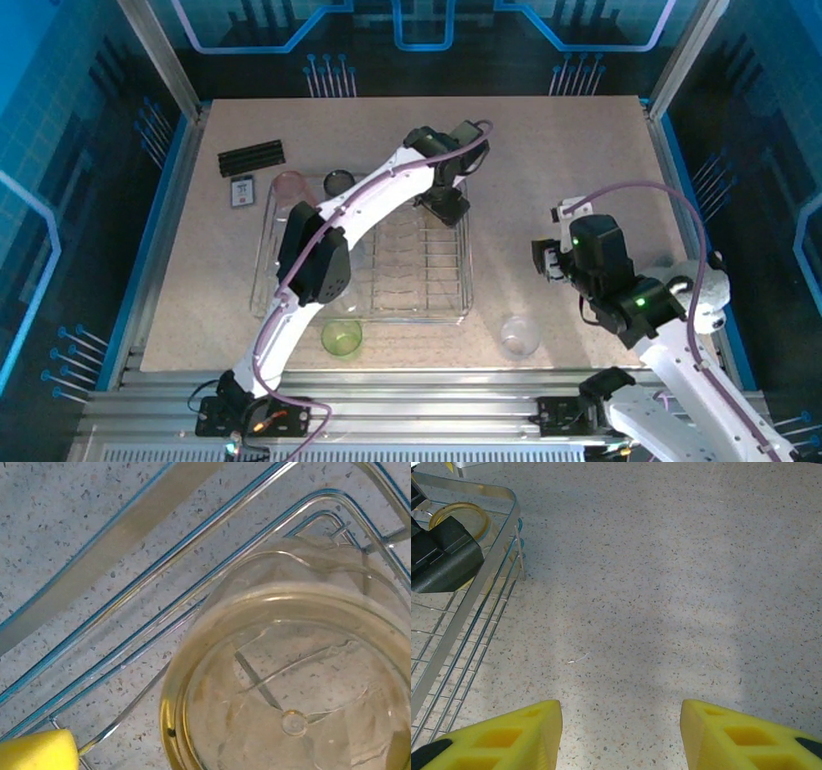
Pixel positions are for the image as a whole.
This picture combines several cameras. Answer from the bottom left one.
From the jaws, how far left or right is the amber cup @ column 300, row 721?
Roughly 0.5 inches right.
